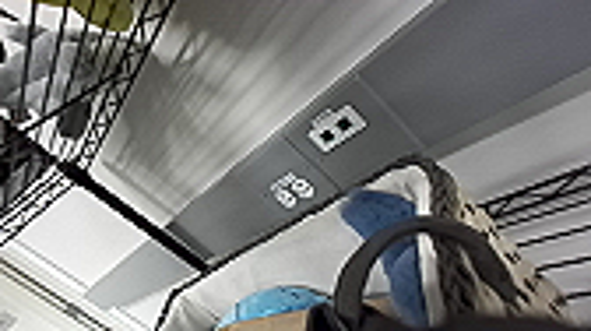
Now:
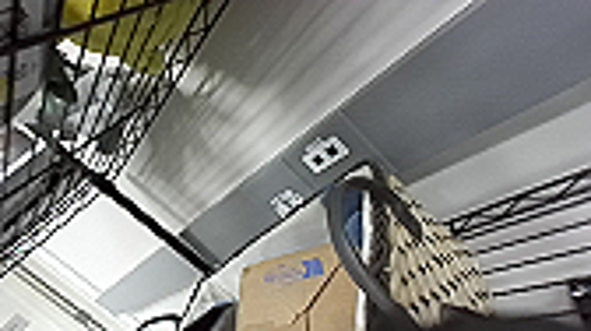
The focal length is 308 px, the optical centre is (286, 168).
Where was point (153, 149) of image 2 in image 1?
[130, 132]
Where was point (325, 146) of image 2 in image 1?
[336, 118]
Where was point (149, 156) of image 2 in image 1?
[126, 140]
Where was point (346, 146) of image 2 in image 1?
[363, 117]
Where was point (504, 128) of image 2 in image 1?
[559, 90]
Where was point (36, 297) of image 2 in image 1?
[19, 290]
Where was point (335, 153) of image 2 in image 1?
[349, 126]
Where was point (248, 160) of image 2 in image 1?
[241, 139]
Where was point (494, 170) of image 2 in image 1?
[538, 143]
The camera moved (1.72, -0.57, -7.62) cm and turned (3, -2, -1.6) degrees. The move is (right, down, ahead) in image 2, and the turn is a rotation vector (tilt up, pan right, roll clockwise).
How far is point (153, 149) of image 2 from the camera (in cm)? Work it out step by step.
In image 1: (130, 132)
Lens distortion: small
Without the rotation = (130, 132) rotated by (-3, 2, 1.6) degrees = (145, 145)
Parallax in x = 145 − 153 = -8 px, too small to triangulate
Depth ≈ 66.4 cm
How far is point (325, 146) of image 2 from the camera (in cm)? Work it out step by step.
In image 1: (336, 118)
Lens distortion: small
Without the rotation = (336, 118) rotated by (-3, 2, 1.6) degrees = (348, 136)
Parallax in x = 348 − 325 = 23 px
Pixels from centre = 348 − 286 = 62 px
Depth = (focal length × move right − pixels from centre × move ahead) ÷ parallax = (308 × 1.72 − 62 × (-7.62)) ÷ 23 = (529.76 − (-472.44)) ÷ 23 = 1002.2 ÷ 23 = 43.6 cm
